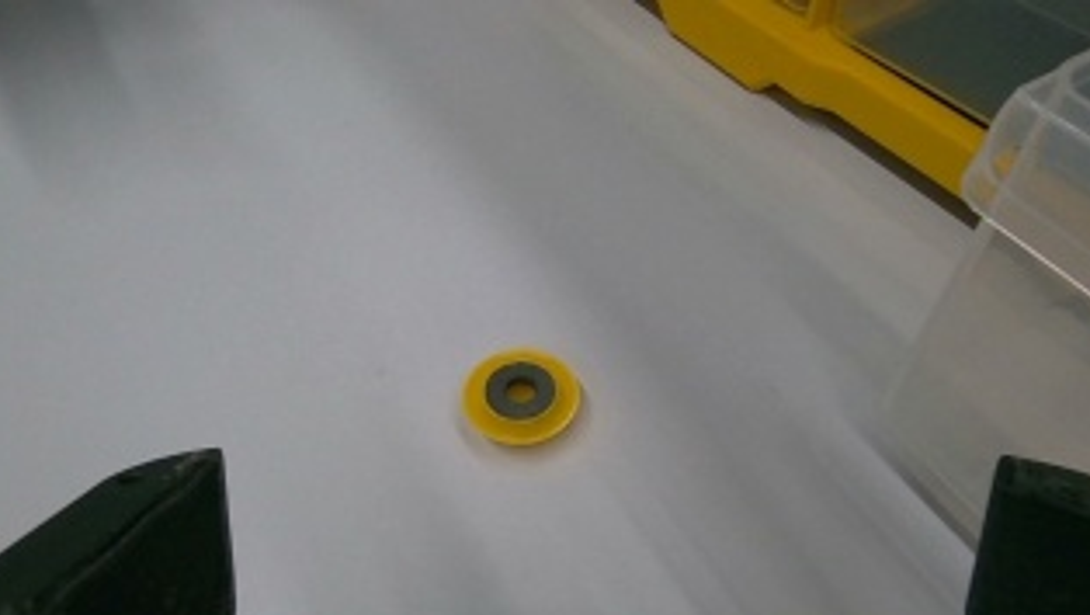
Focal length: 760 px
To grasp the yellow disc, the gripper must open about 3.0 cm.
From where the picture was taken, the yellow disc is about 19.6 cm away.
